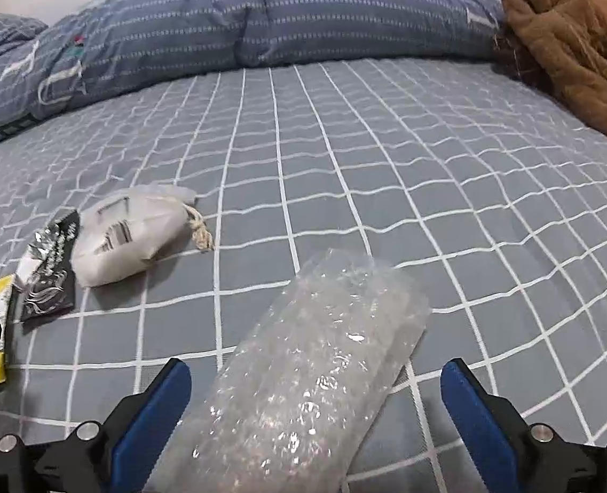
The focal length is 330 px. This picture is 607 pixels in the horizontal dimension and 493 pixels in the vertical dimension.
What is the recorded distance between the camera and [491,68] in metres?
0.636

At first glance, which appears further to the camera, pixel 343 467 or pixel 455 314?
pixel 455 314

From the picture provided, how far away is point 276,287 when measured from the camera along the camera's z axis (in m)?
0.189

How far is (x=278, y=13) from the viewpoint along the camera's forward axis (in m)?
0.516

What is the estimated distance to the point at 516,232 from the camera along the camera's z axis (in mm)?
217

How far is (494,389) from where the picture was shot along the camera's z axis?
0.140 m

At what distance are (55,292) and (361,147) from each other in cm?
29.5

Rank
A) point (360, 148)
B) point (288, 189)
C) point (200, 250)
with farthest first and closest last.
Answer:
point (360, 148), point (288, 189), point (200, 250)

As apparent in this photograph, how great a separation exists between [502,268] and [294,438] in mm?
172

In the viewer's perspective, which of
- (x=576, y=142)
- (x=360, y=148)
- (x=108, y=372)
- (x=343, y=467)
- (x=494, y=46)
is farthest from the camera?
(x=494, y=46)

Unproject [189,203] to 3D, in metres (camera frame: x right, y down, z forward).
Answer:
(-0.090, -0.035, 0.250)

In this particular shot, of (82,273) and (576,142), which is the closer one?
(82,273)

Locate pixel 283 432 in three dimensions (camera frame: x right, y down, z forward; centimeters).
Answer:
(-0.9, 7.3, 11.6)

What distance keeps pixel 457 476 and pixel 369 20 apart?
2.316ft

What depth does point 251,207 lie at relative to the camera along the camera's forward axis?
0.245 meters

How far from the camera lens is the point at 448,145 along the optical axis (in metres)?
0.310

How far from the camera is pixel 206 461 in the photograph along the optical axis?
110 mm

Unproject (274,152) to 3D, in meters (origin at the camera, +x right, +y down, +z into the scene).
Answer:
(-0.029, -0.092, 0.313)

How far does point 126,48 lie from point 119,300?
57.7cm

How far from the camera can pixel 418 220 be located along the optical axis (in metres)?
0.228

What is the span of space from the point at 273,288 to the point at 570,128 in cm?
54.3

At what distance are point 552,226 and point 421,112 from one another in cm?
23.4

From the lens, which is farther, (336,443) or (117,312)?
(117,312)
